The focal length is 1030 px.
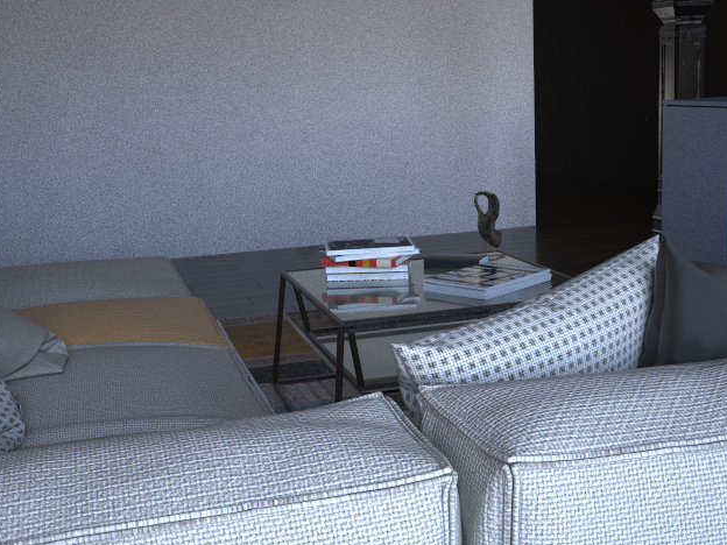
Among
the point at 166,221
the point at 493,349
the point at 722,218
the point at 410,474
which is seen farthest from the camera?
the point at 166,221

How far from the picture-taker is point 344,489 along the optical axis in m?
0.96

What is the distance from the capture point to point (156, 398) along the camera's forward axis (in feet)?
6.66

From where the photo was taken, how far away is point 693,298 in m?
1.37

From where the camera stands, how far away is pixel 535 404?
1094 millimetres

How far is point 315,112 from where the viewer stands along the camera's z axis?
6.14 metres

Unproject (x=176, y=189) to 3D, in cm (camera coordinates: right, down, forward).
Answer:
(-109, -48, 600)

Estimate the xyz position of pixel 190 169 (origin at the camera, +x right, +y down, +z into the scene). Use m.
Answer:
(-1.01, -0.60, 6.00)

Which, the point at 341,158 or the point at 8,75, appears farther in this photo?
the point at 341,158

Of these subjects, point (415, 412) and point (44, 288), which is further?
point (44, 288)

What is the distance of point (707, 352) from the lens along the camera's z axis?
1379 mm

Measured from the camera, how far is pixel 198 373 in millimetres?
2250

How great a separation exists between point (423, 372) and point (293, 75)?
4983mm

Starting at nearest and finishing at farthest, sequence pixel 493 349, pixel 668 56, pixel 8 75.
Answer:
pixel 493 349
pixel 668 56
pixel 8 75

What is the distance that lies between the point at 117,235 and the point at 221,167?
0.73 metres

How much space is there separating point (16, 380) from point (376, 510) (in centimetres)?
140

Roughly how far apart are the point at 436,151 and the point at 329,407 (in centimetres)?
532

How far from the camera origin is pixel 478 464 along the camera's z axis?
1.06m

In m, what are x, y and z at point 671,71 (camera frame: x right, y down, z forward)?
(1.37, -0.89, 4.62)

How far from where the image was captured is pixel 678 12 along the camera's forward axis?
14.8ft

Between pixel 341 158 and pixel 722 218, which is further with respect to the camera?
pixel 341 158

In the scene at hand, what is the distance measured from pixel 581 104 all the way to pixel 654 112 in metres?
1.18

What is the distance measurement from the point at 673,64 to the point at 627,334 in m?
3.47
